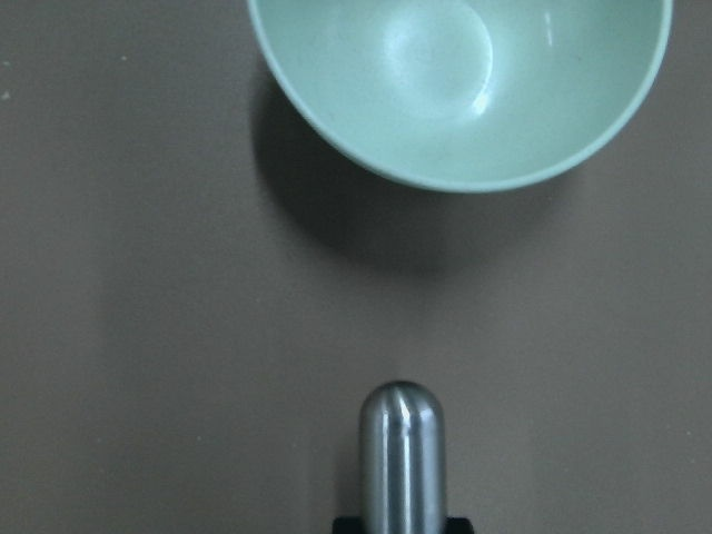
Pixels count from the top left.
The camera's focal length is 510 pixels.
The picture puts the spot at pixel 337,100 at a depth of 19 cm.
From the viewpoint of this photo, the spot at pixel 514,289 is 21 cm away.
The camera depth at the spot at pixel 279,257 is 20 cm.
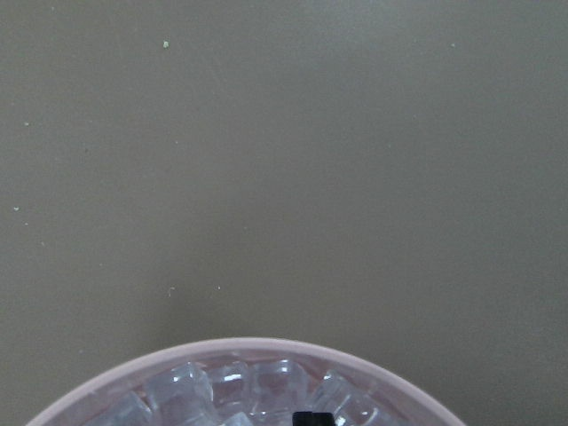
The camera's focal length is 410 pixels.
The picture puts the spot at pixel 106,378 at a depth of 22 cm.
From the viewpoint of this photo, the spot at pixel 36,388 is 21 cm away.
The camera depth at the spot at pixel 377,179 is 24 cm.
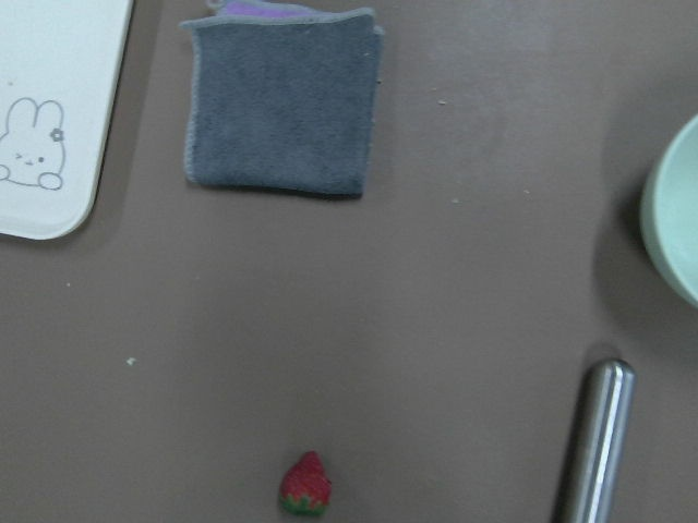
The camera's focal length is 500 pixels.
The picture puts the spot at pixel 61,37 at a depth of 36 cm.
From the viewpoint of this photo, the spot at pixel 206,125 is 34 cm away.
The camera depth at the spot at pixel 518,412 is 32 cm.
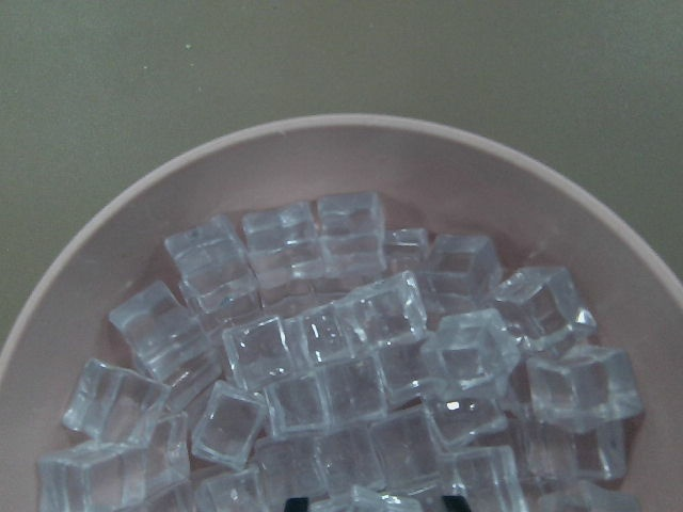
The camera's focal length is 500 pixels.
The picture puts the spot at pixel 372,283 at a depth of 17 cm.
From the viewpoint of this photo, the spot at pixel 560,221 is 14 cm away.
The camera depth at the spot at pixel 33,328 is 14 cm.
